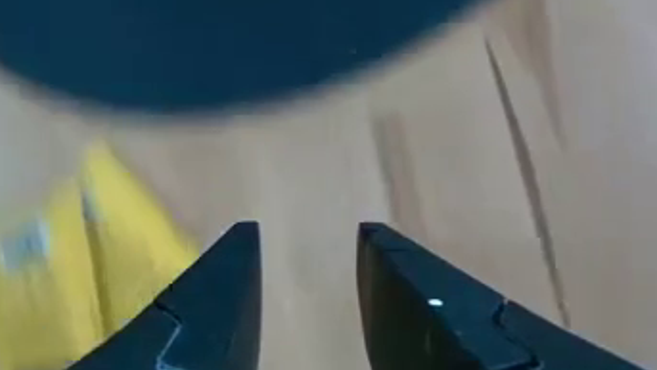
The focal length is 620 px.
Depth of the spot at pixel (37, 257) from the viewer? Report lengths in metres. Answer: Depth: 0.239 m.
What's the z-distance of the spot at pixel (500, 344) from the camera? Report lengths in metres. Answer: 0.069 m.
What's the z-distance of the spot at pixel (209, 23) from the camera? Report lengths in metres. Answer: The camera is 0.240 m from the spot at pixel (209, 23).
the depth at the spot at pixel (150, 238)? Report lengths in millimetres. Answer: Maybe 234 mm.
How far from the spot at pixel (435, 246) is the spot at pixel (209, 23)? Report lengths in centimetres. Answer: The distance is about 12.0 cm.
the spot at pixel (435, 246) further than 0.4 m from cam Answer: no
